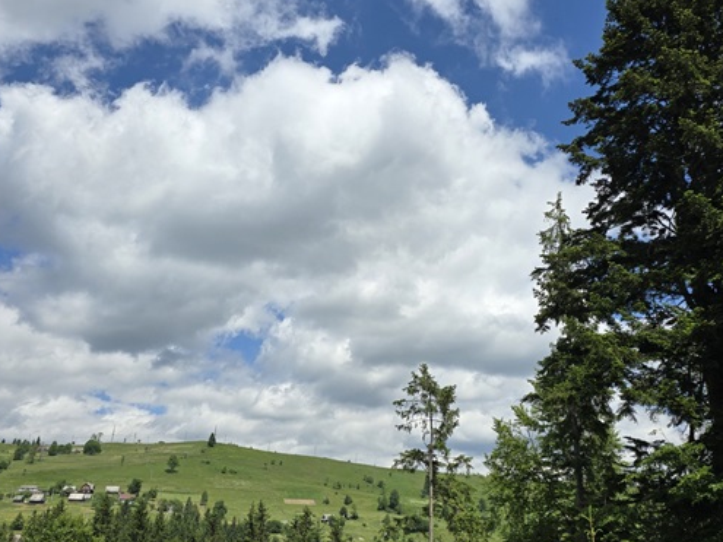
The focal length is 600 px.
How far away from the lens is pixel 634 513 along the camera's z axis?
47.2ft

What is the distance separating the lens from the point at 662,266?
1613 cm

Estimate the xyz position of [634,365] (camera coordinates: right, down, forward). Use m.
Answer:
(7.07, 2.45, 15.17)

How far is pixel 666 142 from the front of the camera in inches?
644

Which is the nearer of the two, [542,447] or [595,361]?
[595,361]

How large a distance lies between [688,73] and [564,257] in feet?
20.5

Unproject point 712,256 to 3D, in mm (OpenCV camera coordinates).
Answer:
(9183, -380, 15148)

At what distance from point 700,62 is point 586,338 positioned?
8218 mm

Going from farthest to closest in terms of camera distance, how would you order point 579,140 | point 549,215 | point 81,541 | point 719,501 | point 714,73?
point 81,541
point 549,215
point 579,140
point 714,73
point 719,501

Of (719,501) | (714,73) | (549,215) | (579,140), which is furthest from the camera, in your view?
(549,215)

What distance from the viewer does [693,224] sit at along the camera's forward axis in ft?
51.8

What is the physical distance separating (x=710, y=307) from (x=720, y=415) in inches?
101

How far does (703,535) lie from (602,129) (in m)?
11.8

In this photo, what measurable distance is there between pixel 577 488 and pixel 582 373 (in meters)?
6.53

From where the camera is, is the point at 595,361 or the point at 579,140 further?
the point at 579,140

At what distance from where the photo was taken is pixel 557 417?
2139cm

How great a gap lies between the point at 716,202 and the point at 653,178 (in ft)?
8.07

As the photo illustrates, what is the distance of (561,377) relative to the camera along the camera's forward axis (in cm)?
1859

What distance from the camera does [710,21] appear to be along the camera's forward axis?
55.9 feet

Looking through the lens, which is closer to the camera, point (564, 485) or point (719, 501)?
point (719, 501)

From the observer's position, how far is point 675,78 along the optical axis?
16.1 metres

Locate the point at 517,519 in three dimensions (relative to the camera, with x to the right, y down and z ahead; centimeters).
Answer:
(611, 965, 2330)

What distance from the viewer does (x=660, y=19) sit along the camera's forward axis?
18574 millimetres
